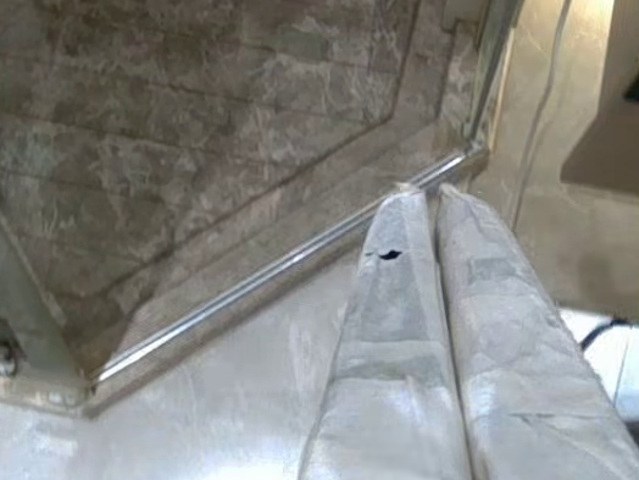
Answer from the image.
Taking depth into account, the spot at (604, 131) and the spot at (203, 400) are 51.8 centimeters apart.
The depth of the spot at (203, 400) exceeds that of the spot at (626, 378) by 23.0 centimeters.
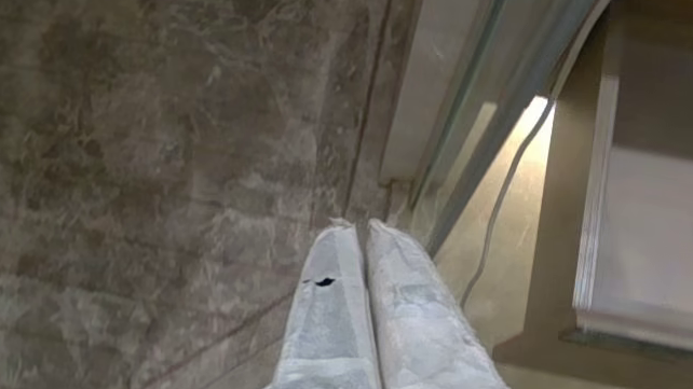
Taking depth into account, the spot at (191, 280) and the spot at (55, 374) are 20.7 centimeters apart.
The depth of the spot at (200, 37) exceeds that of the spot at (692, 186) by 27.7 centimeters.
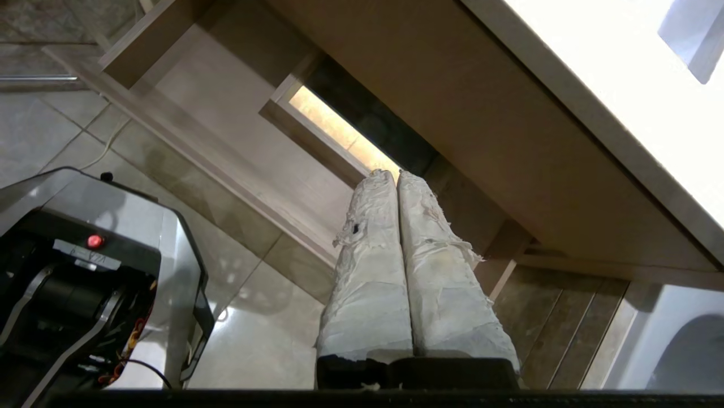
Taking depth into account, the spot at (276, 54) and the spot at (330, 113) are 18.3 centimeters apart.
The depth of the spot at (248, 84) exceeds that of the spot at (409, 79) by 19.3 centimeters.
